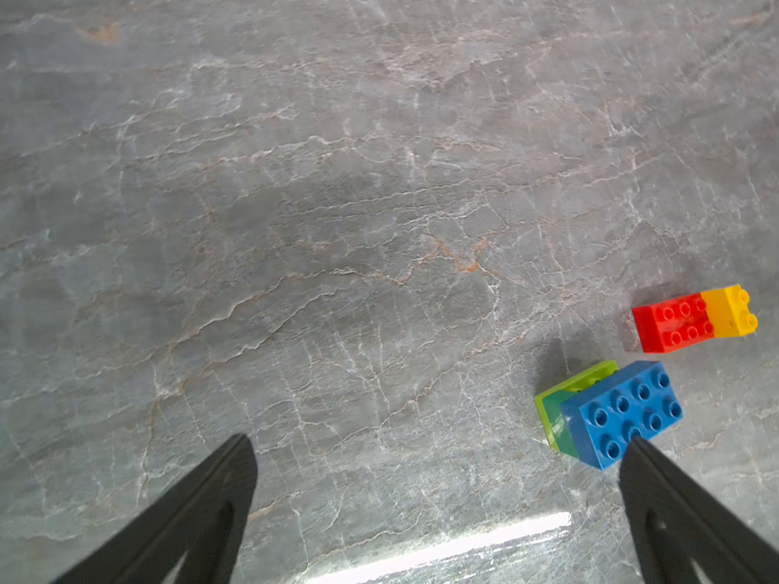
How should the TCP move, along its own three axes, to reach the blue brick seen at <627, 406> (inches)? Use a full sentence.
In the tool frame, the offset from the fingertips to the blue brick seen at <627, 406> is 4.2 inches to the right, 3.0 inches down and 3.3 inches forward.
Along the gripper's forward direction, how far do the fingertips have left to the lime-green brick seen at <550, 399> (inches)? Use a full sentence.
The lime-green brick seen at <550, 399> lies ahead of the gripper tips, along the gripper axis, by 4.0 inches.
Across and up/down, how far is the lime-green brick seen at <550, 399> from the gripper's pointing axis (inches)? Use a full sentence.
In the gripper frame, pointing the fingers straight at the lime-green brick seen at <550, 399> calls for a shift of 2.9 inches to the right and 3.5 inches down.
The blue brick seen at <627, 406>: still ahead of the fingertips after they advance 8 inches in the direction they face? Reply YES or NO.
NO
